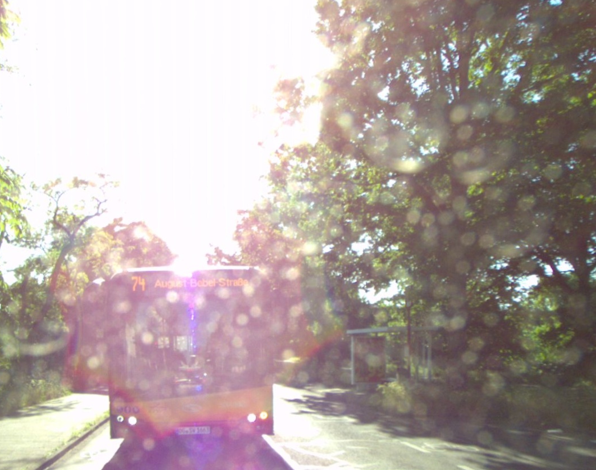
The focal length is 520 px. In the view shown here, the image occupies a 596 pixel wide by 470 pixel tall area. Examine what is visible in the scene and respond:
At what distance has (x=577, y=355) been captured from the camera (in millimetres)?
22437

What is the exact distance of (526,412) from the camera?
38.5 ft

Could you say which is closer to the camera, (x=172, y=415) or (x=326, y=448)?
(x=172, y=415)

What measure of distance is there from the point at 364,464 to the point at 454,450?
241 cm

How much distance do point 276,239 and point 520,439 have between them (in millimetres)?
18629

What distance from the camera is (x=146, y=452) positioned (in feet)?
26.8

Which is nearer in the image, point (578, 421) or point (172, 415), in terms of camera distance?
point (172, 415)

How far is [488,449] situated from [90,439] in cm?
735

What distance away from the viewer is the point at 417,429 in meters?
11.4

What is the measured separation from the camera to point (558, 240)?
2168 centimetres

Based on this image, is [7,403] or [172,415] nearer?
[172,415]

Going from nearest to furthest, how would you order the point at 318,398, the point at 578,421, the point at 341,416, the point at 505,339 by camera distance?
1. the point at 578,421
2. the point at 341,416
3. the point at 318,398
4. the point at 505,339

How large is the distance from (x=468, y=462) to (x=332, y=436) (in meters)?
2.86

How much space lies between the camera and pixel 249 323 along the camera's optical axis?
8.13 meters

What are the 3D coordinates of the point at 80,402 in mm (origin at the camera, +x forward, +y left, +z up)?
(15879, 7377, -5463)

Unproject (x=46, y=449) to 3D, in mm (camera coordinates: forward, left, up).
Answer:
(7846, 4356, -3604)

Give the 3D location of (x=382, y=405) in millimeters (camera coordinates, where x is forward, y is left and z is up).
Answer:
(14335, -2255, -4679)

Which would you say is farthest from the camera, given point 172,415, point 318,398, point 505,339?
point 505,339

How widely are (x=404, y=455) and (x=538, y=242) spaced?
15.6m

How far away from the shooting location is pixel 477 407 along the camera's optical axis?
481 inches

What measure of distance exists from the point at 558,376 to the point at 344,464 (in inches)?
680

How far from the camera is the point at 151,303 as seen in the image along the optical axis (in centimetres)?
755

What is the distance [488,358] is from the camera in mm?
32597
